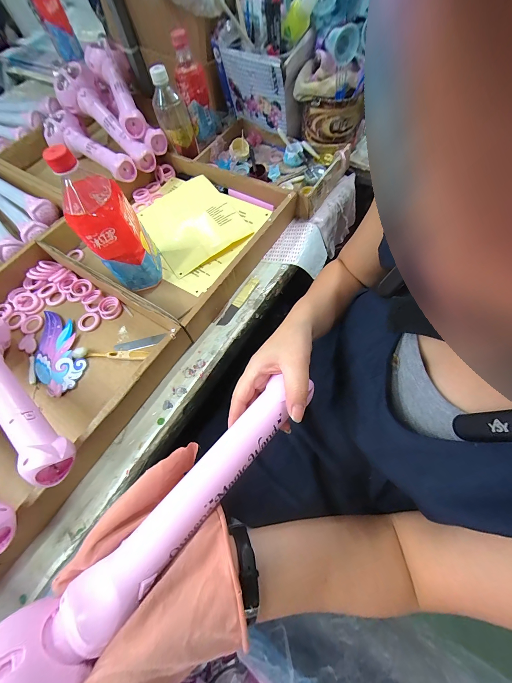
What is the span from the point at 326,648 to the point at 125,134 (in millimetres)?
890

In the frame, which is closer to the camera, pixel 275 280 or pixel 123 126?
pixel 275 280

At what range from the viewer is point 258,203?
525mm

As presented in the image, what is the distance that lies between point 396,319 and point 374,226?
0.139 meters

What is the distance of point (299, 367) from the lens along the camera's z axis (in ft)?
0.832

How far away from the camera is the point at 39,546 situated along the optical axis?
0.324 metres

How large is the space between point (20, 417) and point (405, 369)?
0.423 metres

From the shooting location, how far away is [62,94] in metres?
0.618

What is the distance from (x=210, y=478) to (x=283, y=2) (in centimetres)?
80.9

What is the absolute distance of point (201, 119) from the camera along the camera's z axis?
595 mm

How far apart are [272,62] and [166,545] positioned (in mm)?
759

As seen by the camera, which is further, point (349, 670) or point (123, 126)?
point (123, 126)

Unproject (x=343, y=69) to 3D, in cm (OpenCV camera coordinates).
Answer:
(16.4, -50.7, 48.9)

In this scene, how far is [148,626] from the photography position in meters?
0.176

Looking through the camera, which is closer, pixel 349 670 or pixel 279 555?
pixel 279 555

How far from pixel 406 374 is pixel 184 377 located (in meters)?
0.306

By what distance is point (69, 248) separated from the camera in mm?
552

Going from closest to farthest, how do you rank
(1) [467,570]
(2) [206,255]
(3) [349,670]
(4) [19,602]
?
(1) [467,570]
(3) [349,670]
(4) [19,602]
(2) [206,255]

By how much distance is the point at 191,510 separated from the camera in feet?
0.710

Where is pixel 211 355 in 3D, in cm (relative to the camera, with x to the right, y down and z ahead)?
(-7.3, 2.4, 42.7)

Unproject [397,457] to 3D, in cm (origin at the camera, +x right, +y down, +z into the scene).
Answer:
(12.1, 9.9, 22.2)

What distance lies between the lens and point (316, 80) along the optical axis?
1.698 feet

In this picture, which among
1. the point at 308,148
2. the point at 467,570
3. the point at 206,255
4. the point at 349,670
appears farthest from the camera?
the point at 308,148
